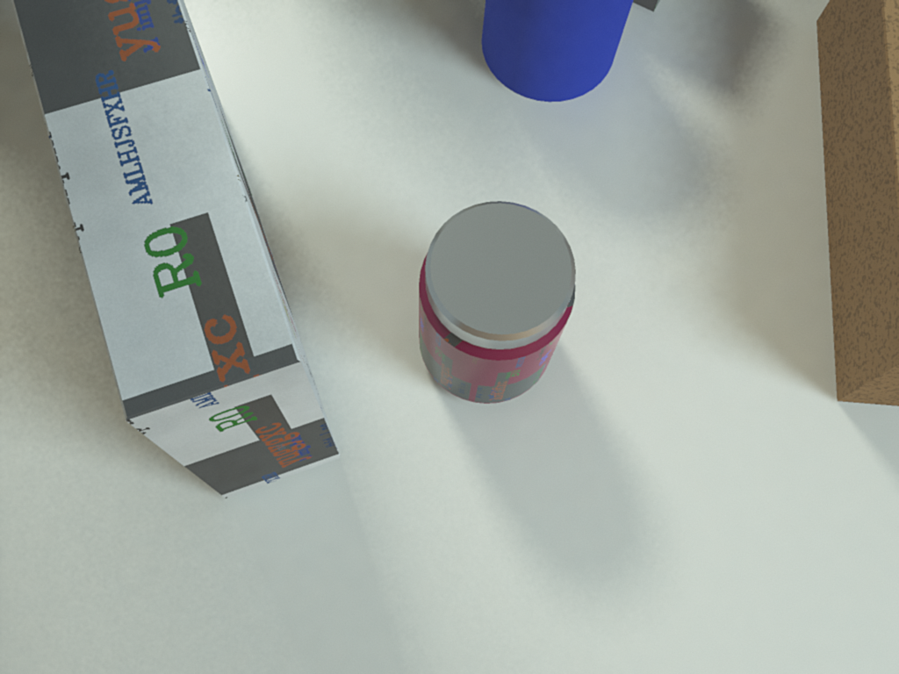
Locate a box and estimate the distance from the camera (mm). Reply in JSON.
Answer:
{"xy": [173, 242], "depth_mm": 314}

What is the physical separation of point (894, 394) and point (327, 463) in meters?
0.272

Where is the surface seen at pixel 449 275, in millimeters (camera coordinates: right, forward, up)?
(0, 382, 25)

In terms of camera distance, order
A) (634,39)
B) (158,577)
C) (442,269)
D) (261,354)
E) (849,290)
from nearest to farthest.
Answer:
(261,354) < (442,269) < (158,577) < (849,290) < (634,39)

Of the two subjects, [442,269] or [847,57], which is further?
[847,57]

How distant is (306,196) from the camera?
19.65 inches

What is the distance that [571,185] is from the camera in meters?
0.506

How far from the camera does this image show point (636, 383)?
47.2 cm

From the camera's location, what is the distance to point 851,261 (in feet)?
1.537

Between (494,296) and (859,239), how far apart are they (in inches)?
7.87

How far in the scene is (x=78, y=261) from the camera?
1.588 ft

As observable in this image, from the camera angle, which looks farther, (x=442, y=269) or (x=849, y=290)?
(x=849, y=290)

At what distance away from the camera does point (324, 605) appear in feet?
1.428

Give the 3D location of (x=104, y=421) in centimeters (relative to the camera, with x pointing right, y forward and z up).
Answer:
(-16.6, 45.9, -4.1)

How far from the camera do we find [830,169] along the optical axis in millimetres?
504

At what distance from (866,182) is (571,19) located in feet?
0.532

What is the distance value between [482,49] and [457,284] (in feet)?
0.669

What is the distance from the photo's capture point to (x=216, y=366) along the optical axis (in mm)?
301
